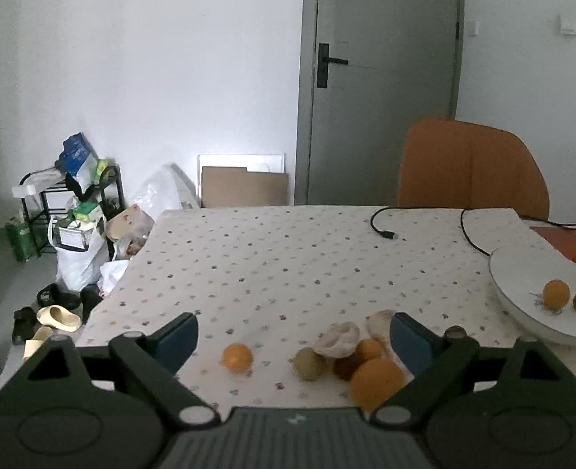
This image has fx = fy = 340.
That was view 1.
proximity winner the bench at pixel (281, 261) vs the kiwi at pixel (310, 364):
kiwi
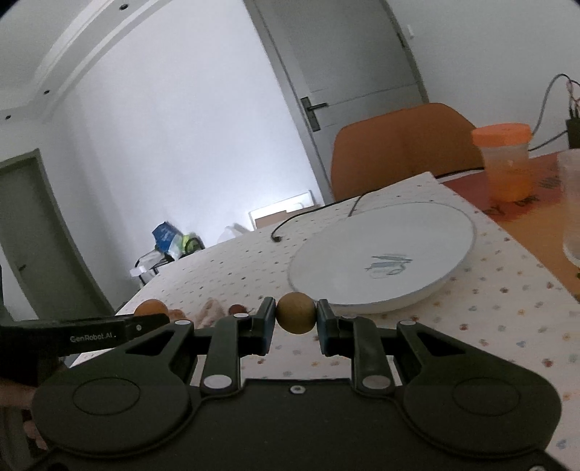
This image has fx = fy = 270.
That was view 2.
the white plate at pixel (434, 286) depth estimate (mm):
186
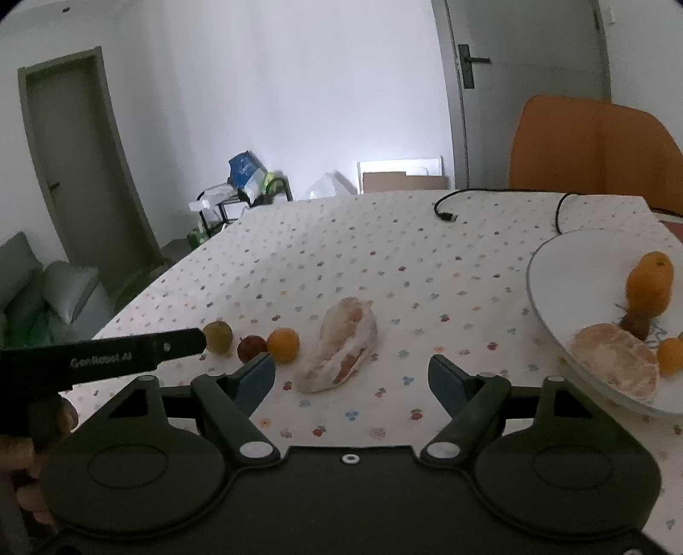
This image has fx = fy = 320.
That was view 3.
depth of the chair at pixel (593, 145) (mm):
474
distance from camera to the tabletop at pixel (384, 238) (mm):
358
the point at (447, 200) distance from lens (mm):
427
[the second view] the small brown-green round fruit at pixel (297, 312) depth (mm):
123
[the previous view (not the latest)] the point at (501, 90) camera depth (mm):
678
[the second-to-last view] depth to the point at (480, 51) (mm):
672
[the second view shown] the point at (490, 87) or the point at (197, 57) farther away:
point at (197, 57)
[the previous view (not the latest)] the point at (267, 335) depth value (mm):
102
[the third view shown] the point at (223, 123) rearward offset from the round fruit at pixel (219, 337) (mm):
1521
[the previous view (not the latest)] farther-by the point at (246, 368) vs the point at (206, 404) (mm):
177
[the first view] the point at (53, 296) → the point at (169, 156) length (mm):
950
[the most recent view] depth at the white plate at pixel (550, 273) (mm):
204
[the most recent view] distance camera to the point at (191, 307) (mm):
310
